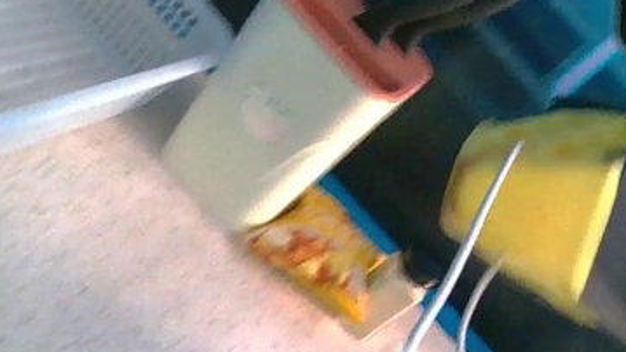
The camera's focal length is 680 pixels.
**Please estimate the real-world length of the snack packet located at (x=332, y=270), taking its longest visible dimension. Measure in inches.**
5.5 in.

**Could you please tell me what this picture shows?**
It shows a blurry, tilted view of a pale surface with a cream holder with an orange-red rim, a colourful yellow packet, a white plastic basket and a yellow container.

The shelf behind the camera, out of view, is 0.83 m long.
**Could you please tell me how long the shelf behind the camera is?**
The shelf is 0.83 m long.

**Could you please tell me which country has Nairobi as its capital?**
Kenya

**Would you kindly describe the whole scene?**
A tall cream holder with an orange-red rim stands on a pale speckled surface, with dark objects at its top and a yellow and orange packet by its base. Part of a white plastic basket is at the upper left, and a yellow container is at the right against a dark and blue background. Two thin metal prongs reach in from the bottom edge.

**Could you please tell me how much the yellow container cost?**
The photo can't show its price.

